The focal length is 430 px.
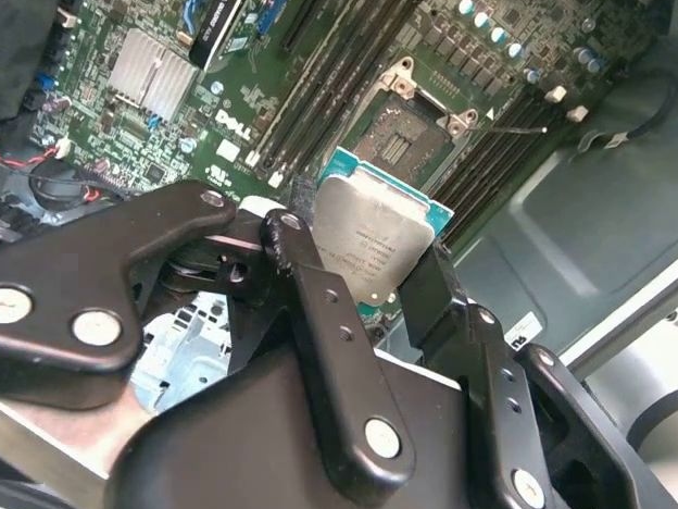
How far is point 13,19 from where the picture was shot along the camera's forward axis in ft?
0.713

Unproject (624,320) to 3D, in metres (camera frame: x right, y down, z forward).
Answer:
(0.124, 0.029, 0.186)

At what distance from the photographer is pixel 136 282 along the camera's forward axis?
0.079m

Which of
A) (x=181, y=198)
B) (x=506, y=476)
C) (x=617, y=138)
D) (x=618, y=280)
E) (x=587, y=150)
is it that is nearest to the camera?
(x=506, y=476)

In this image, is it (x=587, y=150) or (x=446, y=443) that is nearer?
(x=446, y=443)

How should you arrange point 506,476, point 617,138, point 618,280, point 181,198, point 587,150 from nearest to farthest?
point 506,476, point 181,198, point 618,280, point 617,138, point 587,150

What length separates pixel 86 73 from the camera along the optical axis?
0.283m

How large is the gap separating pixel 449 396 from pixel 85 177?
0.318 metres

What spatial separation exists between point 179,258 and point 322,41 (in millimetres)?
222

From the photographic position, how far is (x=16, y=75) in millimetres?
245

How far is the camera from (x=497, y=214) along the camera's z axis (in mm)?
324

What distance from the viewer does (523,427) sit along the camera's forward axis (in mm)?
80

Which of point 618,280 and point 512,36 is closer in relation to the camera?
point 618,280

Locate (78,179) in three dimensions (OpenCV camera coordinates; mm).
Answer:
(-192, -55, 314)

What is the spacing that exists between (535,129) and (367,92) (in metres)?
0.118

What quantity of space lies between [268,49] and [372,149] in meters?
0.094

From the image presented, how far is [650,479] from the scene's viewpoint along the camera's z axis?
87mm

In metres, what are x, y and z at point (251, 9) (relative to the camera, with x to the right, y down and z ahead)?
(-0.044, -0.123, 0.213)

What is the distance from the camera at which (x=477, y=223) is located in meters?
0.331

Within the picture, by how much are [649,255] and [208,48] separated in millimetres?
234

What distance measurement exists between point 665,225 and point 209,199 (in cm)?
20.9

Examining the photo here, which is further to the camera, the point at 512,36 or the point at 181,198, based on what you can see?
the point at 512,36

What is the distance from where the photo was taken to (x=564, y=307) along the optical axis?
225 mm
